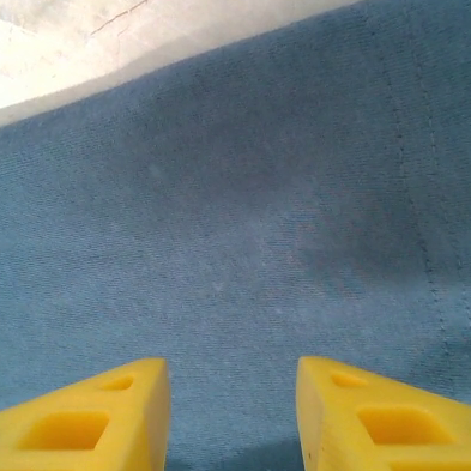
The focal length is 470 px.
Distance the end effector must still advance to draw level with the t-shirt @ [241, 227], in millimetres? 32 millimetres
